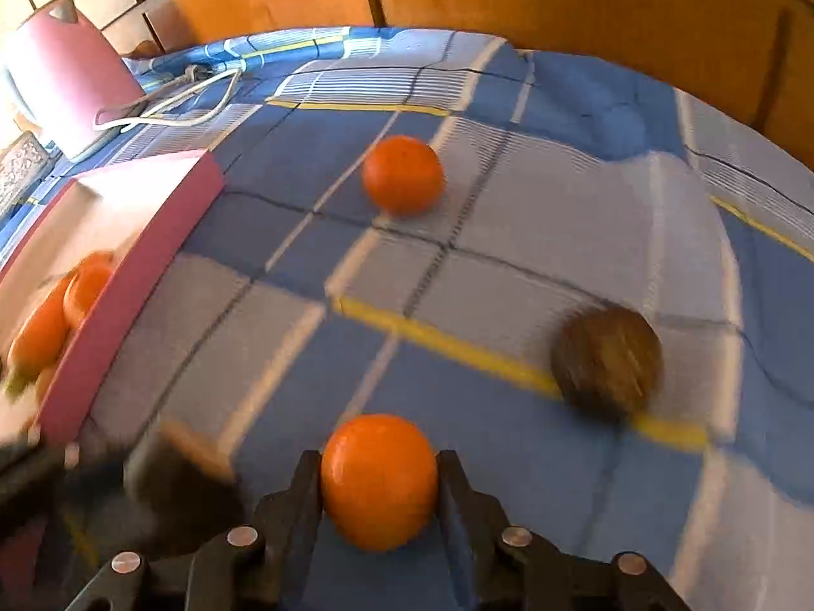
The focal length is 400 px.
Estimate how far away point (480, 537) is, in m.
0.08
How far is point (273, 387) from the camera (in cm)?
15.3
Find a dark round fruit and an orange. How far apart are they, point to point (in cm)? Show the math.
Dark round fruit: at (605, 352), depth ~ 11.4 cm
Orange: at (377, 462), depth ~ 10.1 cm
Offset in the image plane ~ 8.0 cm
Depth offset = 11.4 - 10.1 = 1.3 cm
Total distance = sqrt(offset in the image plane**2 + depth offset**2) = sqrt(8.0**2 + 1.3**2) = 8.1 cm
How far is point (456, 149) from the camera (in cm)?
20.5
